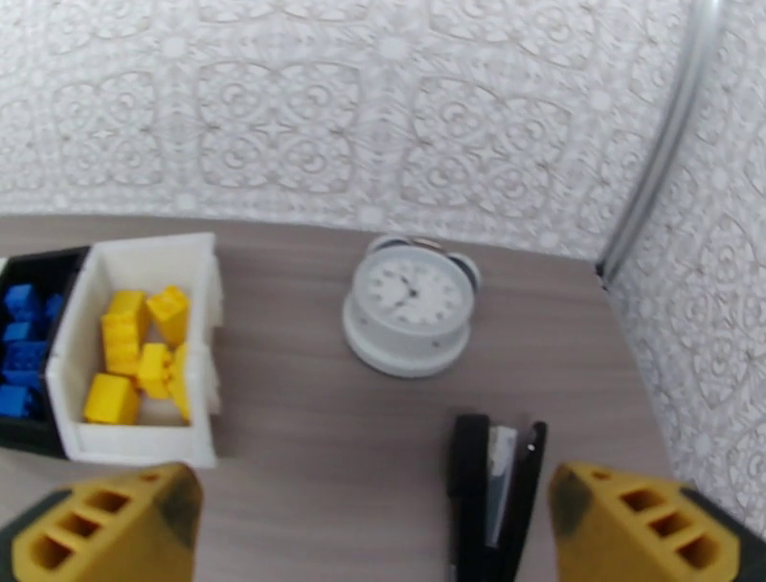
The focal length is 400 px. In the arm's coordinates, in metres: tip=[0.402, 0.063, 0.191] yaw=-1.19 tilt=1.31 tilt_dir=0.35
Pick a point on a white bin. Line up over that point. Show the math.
White bin: pixel (147, 265)
Going straight down, the gripper lands at: (357, 575)
Offset right in the picture ~ -0.194 m
Offset up in the picture ~ 0.211 m
Picture right, in the arm's axes = (cos(yaw), sin(yaw)) = (cos(-1.19), sin(-1.19)) = (0.372, -0.928)
Picture up, in the arm's axes = (-sin(yaw), cos(yaw)) = (0.928, 0.372)
Move = offset right * picture right + offset up * picture up = -0.194 * (0.372, -0.928) + 0.211 * (0.928, 0.372) = (0.124, 0.259) m
Target = tip + move = (0.402, 0.063) + (0.124, 0.259) = (0.526, 0.322) m
Length of the move = sqrt(0.124**2 + 0.259**2) = 0.287 m
Lined up to begin with (within 0.02 m)? 0.287 >= 0.02, so no
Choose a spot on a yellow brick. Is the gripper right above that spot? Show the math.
Yellow brick: pixel (155, 354)
Going straight down, the gripper lands at: (357, 575)
Offset right in the picture ~ -0.163 m
Offset up in the picture ~ 0.137 m
Picture right, in the arm's axes = (cos(yaw), sin(yaw)) = (cos(-1.19), sin(-1.19)) = (0.372, -0.928)
Picture up, in the arm's axes = (-sin(yaw), cos(yaw)) = (0.928, 0.372)
Move = offset right * picture right + offset up * picture up = -0.163 * (0.372, -0.928) + 0.137 * (0.928, 0.372) = (0.067, 0.202) m
Target = tip + move = (0.402, 0.063) + (0.067, 0.202) = (0.469, 0.265) m
Length of the move = sqrt(0.067**2 + 0.202**2) = 0.213 m
Lined up (within 0.02 m)? 0.213 >= 0.02, so no
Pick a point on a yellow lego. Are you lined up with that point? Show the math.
Yellow lego: pixel (113, 403)
Going straight down, the gripper lands at: (357, 575)
Offset right in the picture ~ -0.184 m
Offset up in the picture ~ 0.088 m
Picture right, in the arm's axes = (cos(yaw), sin(yaw)) = (cos(-1.19), sin(-1.19)) = (0.372, -0.928)
Picture up, in the arm's axes = (-sin(yaw), cos(yaw)) = (0.928, 0.372)
Move = offset right * picture right + offset up * picture up = -0.184 * (0.372, -0.928) + 0.088 * (0.928, 0.372) = (0.013, 0.203) m
Target = tip + move = (0.402, 0.063) + (0.013, 0.203) = (0.415, 0.266) m
Length of the move = sqrt(0.013**2 + 0.203**2) = 0.203 m
Lined up (within 0.02 m)? 0.203 >= 0.02, so no
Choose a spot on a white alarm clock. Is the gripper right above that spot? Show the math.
White alarm clock: pixel (408, 307)
Going straight down, the gripper lands at: (357, 575)
Offset right in the picture ~ 0.034 m
Offset up in the picture ~ 0.202 m
Picture right, in the arm's axes = (cos(yaw), sin(yaw)) = (cos(-1.19), sin(-1.19)) = (0.372, -0.928)
Picture up, in the arm's axes = (-sin(yaw), cos(yaw)) = (0.928, 0.372)
Move = offset right * picture right + offset up * picture up = 0.034 * (0.372, -0.928) + 0.202 * (0.928, 0.372) = (0.200, 0.044) m
Target = tip + move = (0.402, 0.063) + (0.200, 0.044) = (0.602, 0.107) m
Length of the move = sqrt(0.200**2 + 0.044**2) = 0.205 m
Lined up (within 0.02 m)? 0.205 >= 0.02, so no
